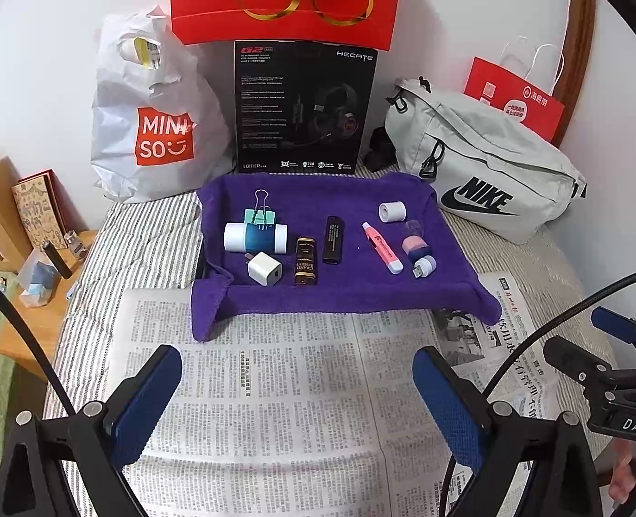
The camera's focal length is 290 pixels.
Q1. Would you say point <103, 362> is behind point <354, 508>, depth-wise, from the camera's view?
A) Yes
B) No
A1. A) Yes

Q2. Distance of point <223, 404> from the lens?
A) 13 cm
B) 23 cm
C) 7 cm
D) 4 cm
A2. B) 23 cm

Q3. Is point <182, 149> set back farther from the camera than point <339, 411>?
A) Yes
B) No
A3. A) Yes

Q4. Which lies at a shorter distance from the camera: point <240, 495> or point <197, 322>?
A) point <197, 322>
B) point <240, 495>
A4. B) point <240, 495>

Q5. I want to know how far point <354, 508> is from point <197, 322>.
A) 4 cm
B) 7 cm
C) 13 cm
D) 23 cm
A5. D) 23 cm

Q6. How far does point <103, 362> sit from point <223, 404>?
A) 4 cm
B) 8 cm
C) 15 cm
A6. C) 15 cm

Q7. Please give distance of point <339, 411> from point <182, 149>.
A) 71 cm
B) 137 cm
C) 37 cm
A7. C) 37 cm

